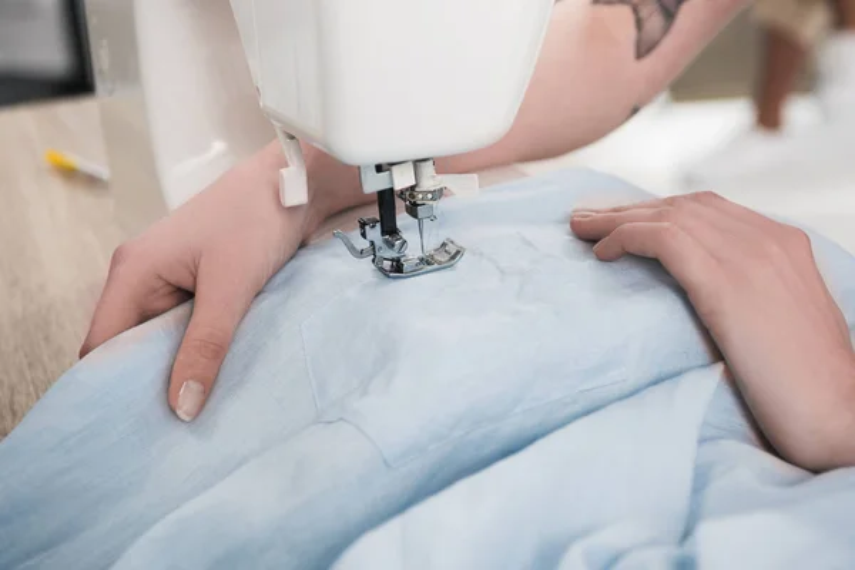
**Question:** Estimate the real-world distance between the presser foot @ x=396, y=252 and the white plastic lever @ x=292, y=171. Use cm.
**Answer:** 4.8

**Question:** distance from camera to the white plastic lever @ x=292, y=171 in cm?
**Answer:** 42.9

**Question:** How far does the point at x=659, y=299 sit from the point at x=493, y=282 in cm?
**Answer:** 6.1

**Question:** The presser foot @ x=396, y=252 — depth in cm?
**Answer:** 42.9

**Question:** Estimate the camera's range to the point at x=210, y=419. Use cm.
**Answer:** 42.3

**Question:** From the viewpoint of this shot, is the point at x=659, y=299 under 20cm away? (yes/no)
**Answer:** No

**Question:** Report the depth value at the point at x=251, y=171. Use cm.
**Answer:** 48.2

